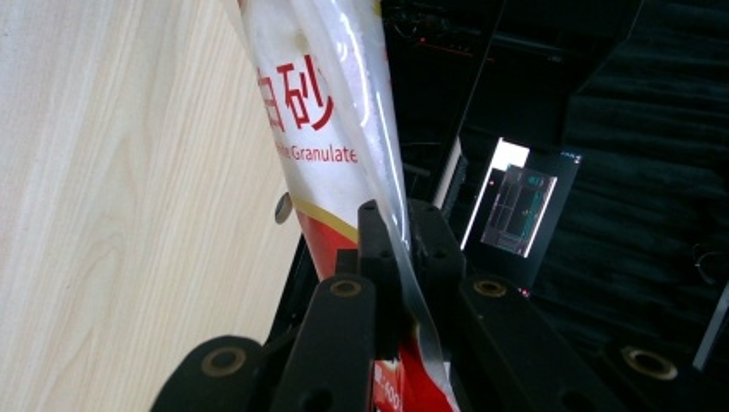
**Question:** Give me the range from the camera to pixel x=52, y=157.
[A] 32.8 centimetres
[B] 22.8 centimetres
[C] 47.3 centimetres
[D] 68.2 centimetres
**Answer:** B

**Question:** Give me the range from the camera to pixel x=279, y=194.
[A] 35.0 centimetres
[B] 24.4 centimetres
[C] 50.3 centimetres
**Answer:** C

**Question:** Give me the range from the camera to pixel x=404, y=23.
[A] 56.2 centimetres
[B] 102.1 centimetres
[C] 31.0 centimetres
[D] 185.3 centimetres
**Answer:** D

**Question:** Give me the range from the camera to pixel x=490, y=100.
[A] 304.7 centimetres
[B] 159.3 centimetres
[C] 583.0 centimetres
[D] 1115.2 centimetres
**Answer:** B

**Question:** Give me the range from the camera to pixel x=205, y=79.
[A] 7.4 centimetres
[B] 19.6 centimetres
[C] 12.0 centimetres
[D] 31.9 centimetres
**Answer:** D

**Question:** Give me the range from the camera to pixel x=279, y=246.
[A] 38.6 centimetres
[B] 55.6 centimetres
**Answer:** B

